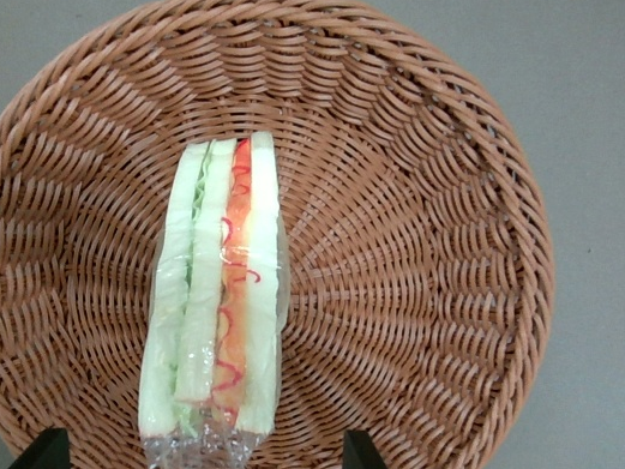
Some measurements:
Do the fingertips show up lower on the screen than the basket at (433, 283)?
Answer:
Yes.
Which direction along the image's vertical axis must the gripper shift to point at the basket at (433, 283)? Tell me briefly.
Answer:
Up.
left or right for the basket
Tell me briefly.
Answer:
I'd say right.
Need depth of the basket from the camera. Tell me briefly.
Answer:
Depth: 27 cm.
